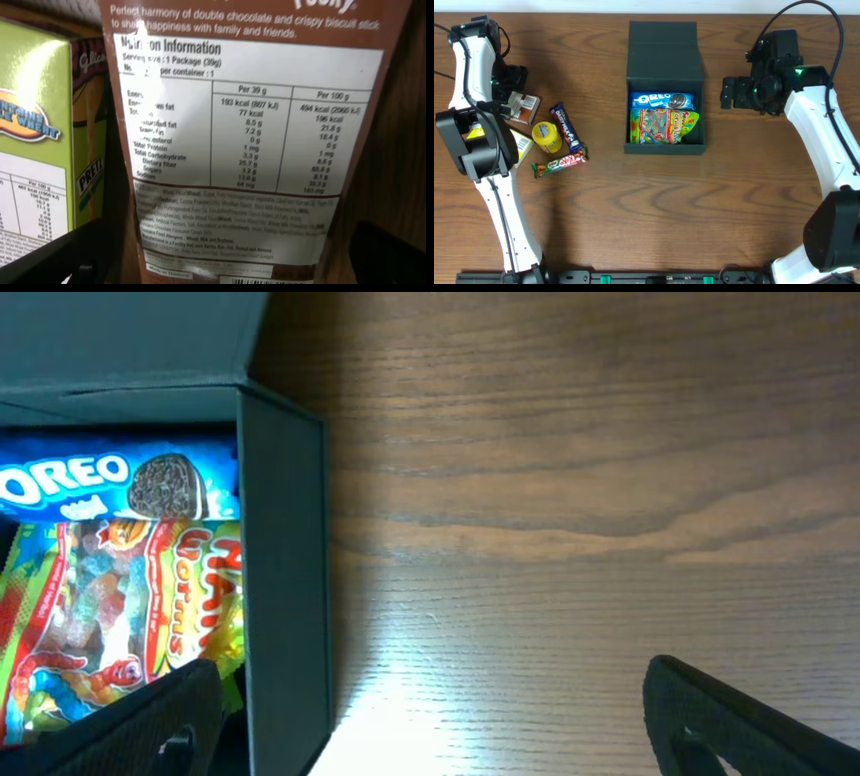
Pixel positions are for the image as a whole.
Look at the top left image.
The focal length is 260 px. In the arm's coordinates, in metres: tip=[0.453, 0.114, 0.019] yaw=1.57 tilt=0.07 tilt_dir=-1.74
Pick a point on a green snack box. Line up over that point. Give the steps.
Green snack box: at (22, 142)
Where the gripper would land: (226, 232)
Offset right in the image ≈ -0.072 m
Offset up in the image ≈ 0.032 m
Image right, in the arm's axes = (cos(yaw), sin(yaw)) = (cos(1.57), sin(1.57)) = (0.001, 1.000)
Image up, in the arm's axes = (-sin(yaw), cos(yaw)) = (-1.000, 0.001)
Move = offset right × image right + offset up × image up = -0.072 × (0.001, 1.000) + 0.032 × (-1.000, 0.001) = (-0.032, -0.072) m
Goal = tip + move = (0.453, 0.114) + (-0.032, -0.072) = (0.421, 0.042) m
Distance to move = √((-0.032)² + (-0.072)²) = 0.079 m
Lined up already (within 0.02 m)? 0.079 ≥ 0.02, so no
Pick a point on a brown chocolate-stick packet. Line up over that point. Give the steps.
Brown chocolate-stick packet: at (250, 135)
Where the gripper would land: (226, 232)
Offset right in the image ≈ 0.006 m
Offset up in the image ≈ 0.041 m
Image right, in the arm's axes = (cos(yaw), sin(yaw)) = (cos(1.57), sin(1.57)) = (0.001, 1.000)
Image up, in the arm's axes = (-sin(yaw), cos(yaw)) = (-1.000, 0.001)
Move = offset right × image right + offset up × image up = 0.006 × (0.001, 1.000) + 0.041 × (-1.000, 0.001) = (-0.041, 0.006) m
Goal = tip + move = (0.453, 0.114) + (-0.041, 0.006) = (0.412, 0.120) m
Distance to move = √((-0.041)² + 0.006²) = 0.041 m
Lined up already (within 0.02 m)? 0.041 ≥ 0.02, so no
